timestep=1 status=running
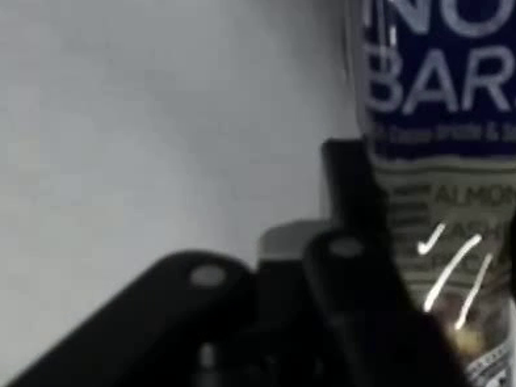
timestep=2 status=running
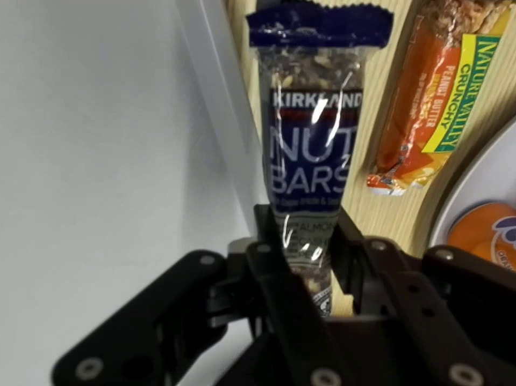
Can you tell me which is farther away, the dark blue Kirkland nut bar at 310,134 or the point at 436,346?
The dark blue Kirkland nut bar at 310,134.
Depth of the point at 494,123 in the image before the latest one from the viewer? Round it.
13 centimetres.
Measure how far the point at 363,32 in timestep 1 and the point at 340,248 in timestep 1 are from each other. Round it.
3 centimetres.
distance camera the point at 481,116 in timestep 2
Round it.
27 centimetres.
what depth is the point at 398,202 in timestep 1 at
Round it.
14 centimetres.
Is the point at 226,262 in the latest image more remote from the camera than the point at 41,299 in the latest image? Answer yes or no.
No.
